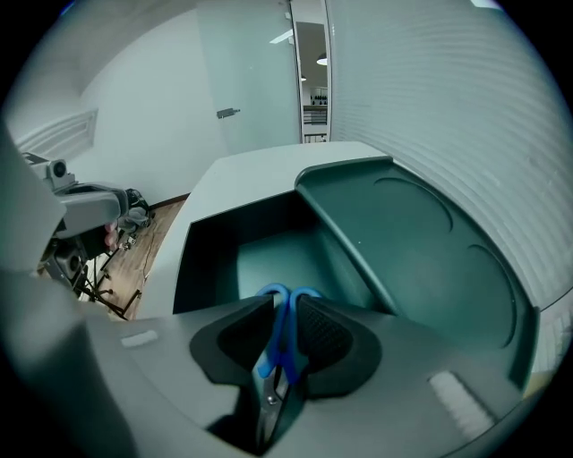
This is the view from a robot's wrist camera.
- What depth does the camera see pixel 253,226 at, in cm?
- 15.2 centimetres
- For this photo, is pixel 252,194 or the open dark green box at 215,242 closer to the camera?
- the open dark green box at 215,242
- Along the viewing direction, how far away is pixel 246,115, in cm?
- 125.2 centimetres
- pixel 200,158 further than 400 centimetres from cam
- no
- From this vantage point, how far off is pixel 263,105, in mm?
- 1220 millimetres
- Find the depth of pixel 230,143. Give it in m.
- 1.426 metres
